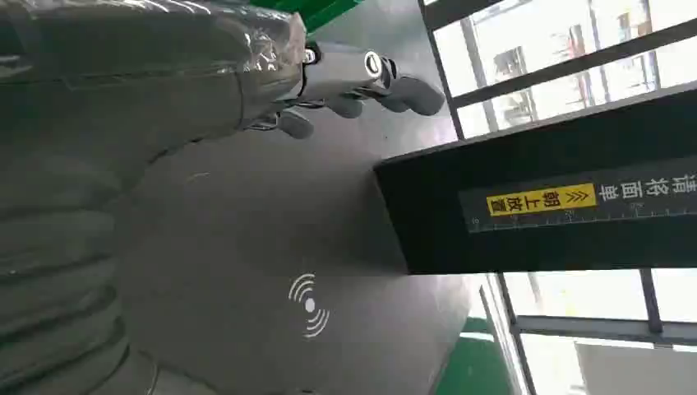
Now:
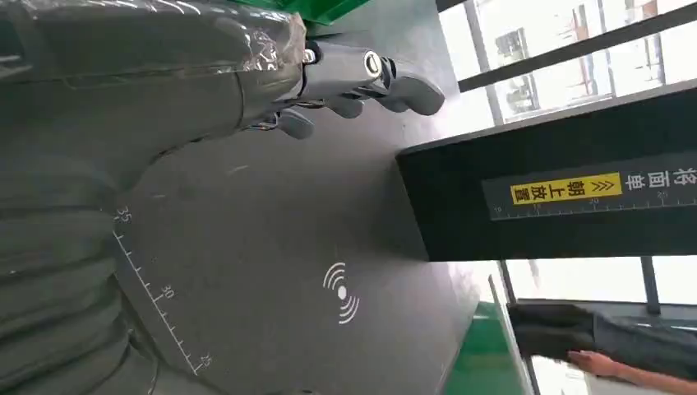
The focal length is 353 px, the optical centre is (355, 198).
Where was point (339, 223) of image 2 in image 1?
[308, 233]
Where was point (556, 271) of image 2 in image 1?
[557, 287]
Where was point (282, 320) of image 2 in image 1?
[240, 331]
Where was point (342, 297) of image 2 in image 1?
[310, 310]
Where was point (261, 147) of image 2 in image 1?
[224, 155]
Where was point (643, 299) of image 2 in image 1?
[645, 316]
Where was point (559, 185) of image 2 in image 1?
[534, 196]
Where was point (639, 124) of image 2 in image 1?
[609, 135]
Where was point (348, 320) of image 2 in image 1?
[315, 333]
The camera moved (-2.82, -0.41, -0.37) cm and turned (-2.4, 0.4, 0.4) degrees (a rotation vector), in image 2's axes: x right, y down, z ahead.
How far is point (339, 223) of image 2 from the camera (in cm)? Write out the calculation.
Match in image 1: (308, 233)
Lens distortion: small
With the camera's turn undone = (308, 233) rotated by (2.4, -0.4, -0.4) degrees = (306, 218)
Shift in x = 306 − 339 = -33 px
Pixels from centre = 306 − 355 = -49 px
Depth = (focal length × move right − pixels from centre × move ahead) ÷ shift = (353 × (-2.82) − (-49) × (-0.37)) ÷ (-33) = (-995.46 − 18.13) ÷ (-33) = -1013.59 ÷ (-33) = 30.7 cm
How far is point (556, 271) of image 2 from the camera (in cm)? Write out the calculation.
Match in image 1: (557, 287)
Lens distortion: small
With the camera's turn undone = (557, 287) rotated by (2.4, -0.4, -0.4) degrees = (552, 270)
Shift in x = 552 − 556 = -4 px, too small to triangulate
Depth by eye ≈ 249.9 cm
